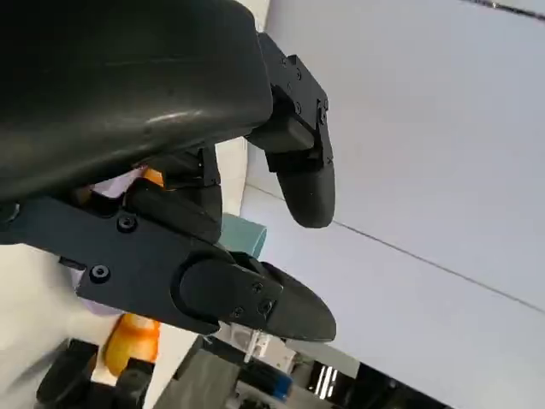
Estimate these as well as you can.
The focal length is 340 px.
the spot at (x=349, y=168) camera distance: 57.8 cm.
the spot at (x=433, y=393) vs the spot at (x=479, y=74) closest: The spot at (x=479, y=74).
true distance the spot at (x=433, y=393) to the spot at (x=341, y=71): 72.4 cm.
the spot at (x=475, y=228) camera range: 52.8 cm.
